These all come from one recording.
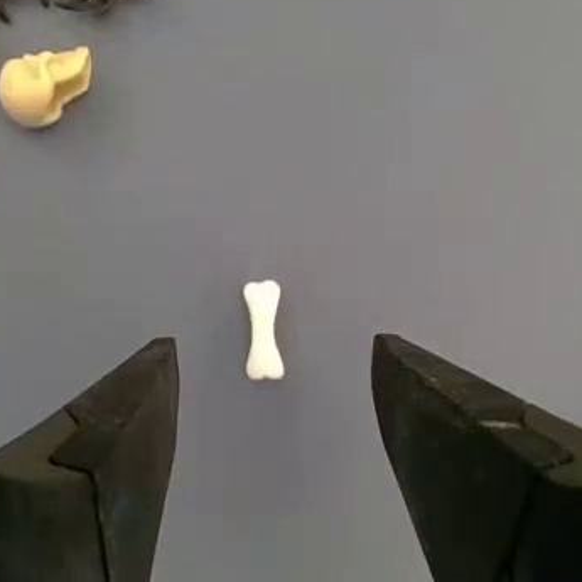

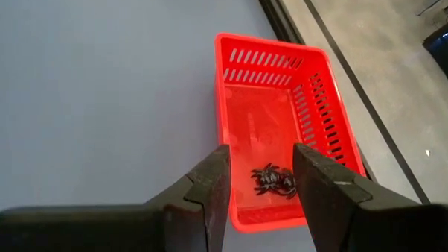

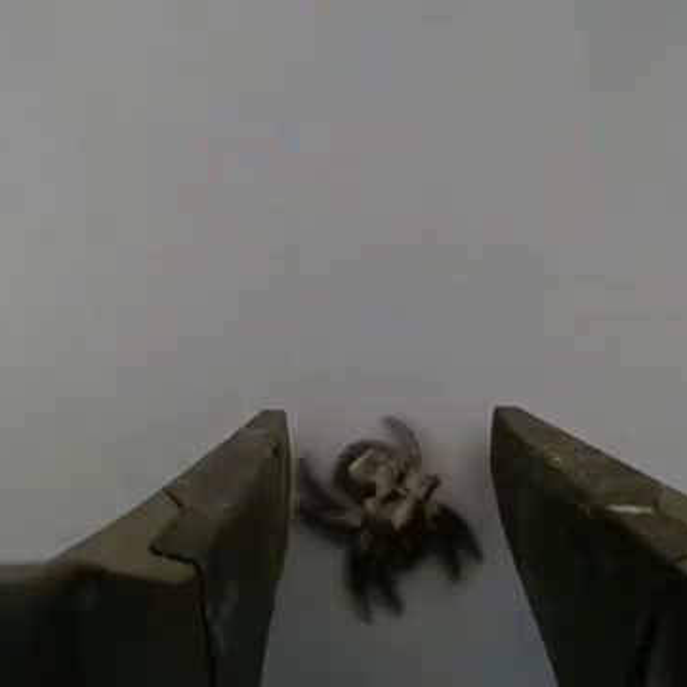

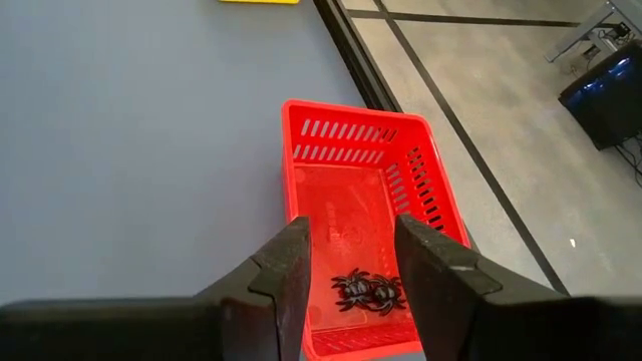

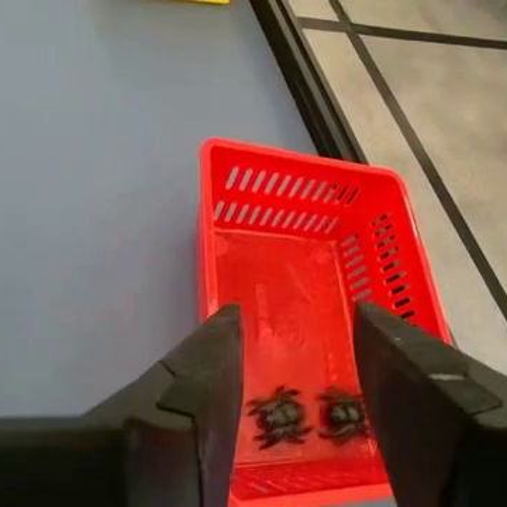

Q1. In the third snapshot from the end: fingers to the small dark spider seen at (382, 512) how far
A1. 0.011 meters

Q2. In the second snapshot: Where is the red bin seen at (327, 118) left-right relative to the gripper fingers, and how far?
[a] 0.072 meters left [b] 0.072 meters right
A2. b

